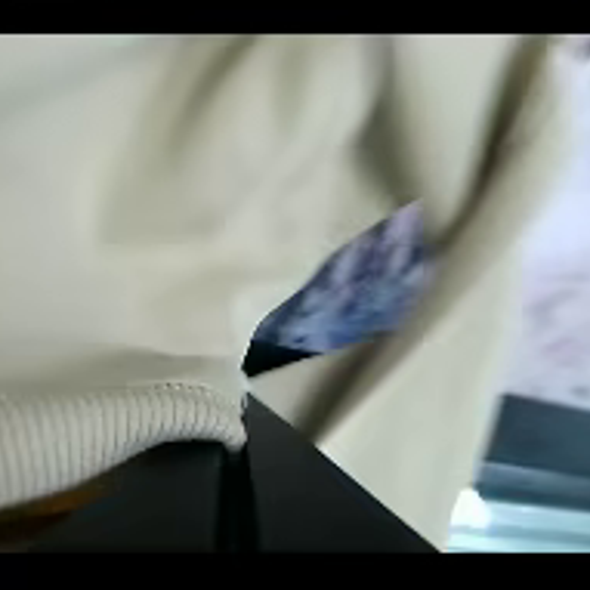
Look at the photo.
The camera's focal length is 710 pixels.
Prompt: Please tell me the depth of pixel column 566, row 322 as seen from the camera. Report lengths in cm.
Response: 39cm

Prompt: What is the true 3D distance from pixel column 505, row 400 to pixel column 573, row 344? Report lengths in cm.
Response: 5cm

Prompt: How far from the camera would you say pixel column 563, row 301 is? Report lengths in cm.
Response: 39cm

